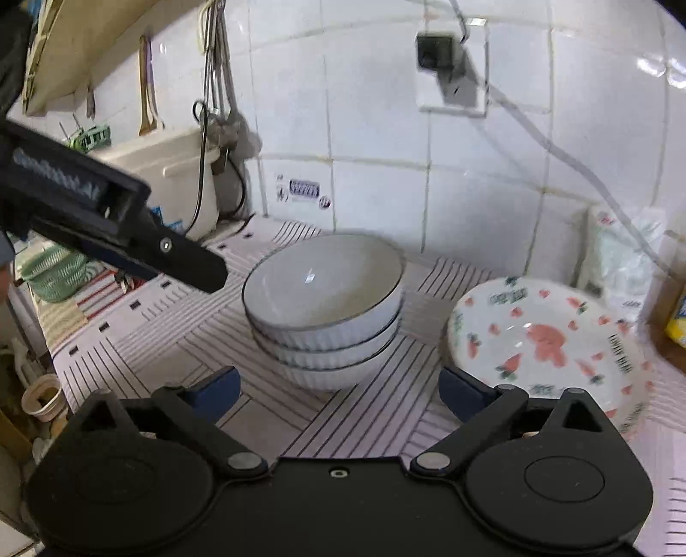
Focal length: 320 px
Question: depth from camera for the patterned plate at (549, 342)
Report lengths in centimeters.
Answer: 24.5 centimeters.

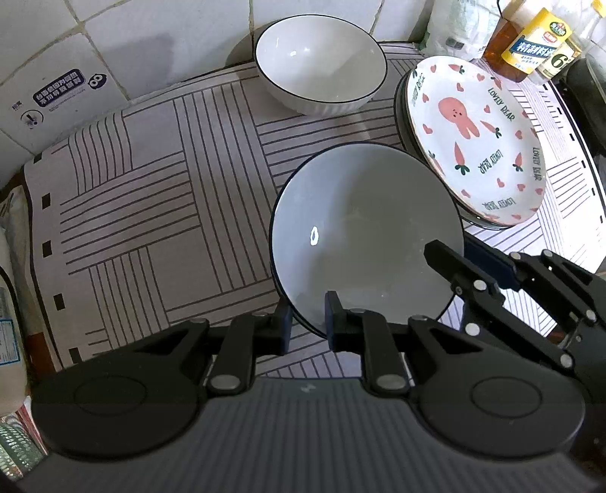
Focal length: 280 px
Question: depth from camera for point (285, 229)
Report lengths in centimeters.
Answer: 14.7 centimeters.

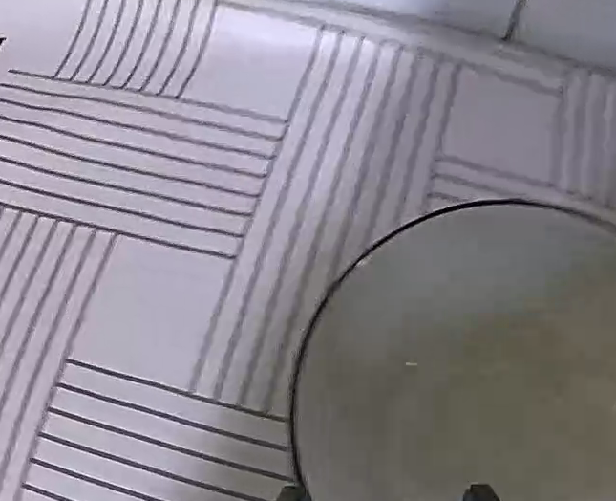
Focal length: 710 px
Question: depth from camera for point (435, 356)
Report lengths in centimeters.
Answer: 18.8 centimeters.

